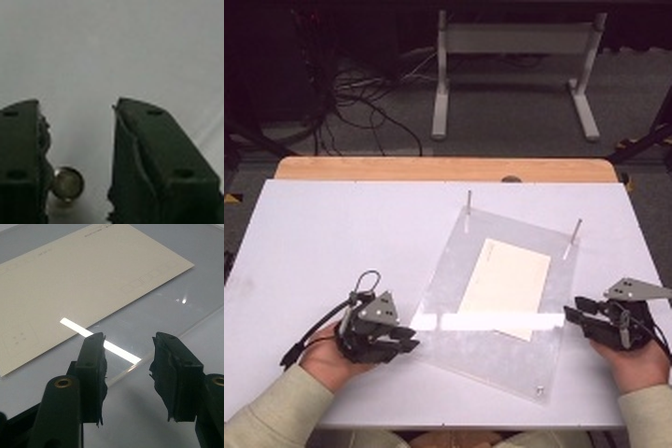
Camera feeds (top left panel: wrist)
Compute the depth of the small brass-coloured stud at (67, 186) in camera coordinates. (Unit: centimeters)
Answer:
10.2 centimeters
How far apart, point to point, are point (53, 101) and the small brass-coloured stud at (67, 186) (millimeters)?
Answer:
35 millimeters
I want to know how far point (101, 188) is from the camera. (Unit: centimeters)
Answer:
11.8 centimeters
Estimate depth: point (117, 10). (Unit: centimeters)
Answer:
15.0 centimeters
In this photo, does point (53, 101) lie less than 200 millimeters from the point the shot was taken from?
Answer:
yes
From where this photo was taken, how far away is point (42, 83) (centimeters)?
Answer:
13.4 centimeters
